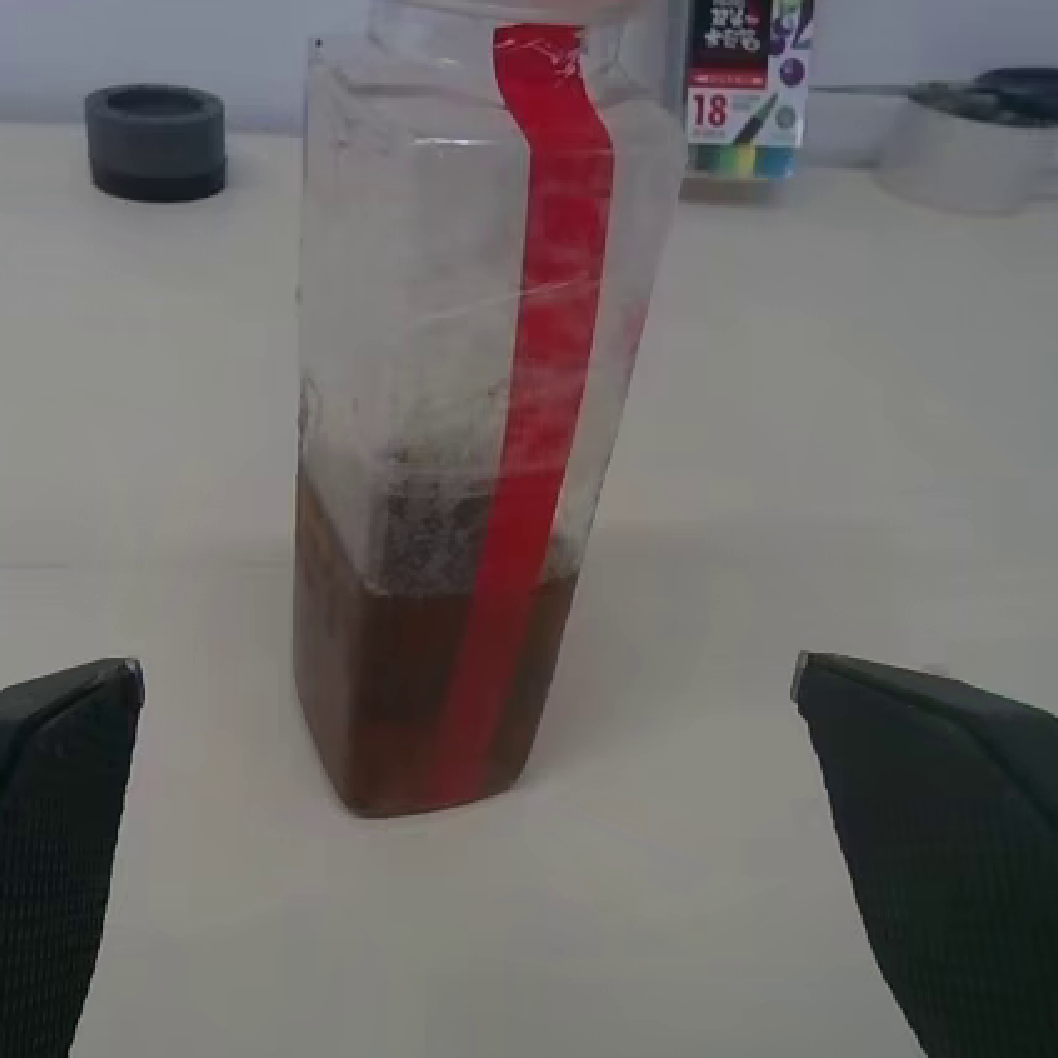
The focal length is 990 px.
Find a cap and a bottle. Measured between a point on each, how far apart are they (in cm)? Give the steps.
Cap: at (156, 136), depth ≈ 42.9 cm
Bottle: at (491, 171), depth ≈ 12.1 cm
Offset in the image plane ≈ 18.9 cm
Depth offset = 42.9 − 12.1 = 30.8 cm
Straight-line distance = √(offset in the image plane² + depth offset²) = √(18.9² + 30.8²) = 36.1 cm
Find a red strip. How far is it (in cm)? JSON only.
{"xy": [534, 58], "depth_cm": 12.4}
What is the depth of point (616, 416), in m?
0.153
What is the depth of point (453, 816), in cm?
20.0
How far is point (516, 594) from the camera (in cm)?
16.8
